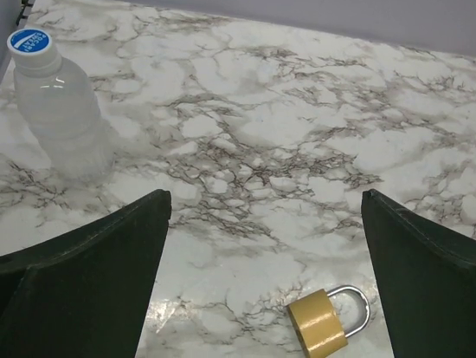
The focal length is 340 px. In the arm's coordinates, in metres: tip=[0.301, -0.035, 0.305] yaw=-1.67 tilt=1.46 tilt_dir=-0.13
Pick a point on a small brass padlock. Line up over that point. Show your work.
Small brass padlock: at (322, 335)
Spot straight below the gripper: (206, 305)
Offset right in the image ≈ 0.131 m
Offset up in the image ≈ -0.029 m
Image right, in the arm's axes = (cos(yaw), sin(yaw)) = (cos(-1.67), sin(-1.67)) = (-0.099, -0.995)
Image up, in the arm's axes = (-sin(yaw), cos(yaw)) = (0.995, -0.099)
Move = offset right × image right + offset up × image up = 0.131 × (-0.099, -0.995) + (-0.029) × (0.995, -0.099) = (-0.042, -0.127) m
Target = tip + move = (0.301, -0.035) + (-0.042, -0.127) = (0.259, -0.162) m
Distance to move = √((-0.042)² + (-0.127)²) = 0.134 m
Already lined up (within 0.02 m)? 0.134 ≥ 0.02, so no
